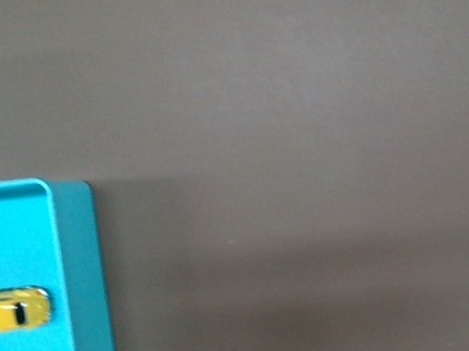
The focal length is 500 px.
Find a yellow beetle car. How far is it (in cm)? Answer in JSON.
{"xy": [7, 309], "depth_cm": 52.9}
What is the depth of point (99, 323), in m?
0.53
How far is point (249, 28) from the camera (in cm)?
52.5
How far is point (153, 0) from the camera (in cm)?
52.7
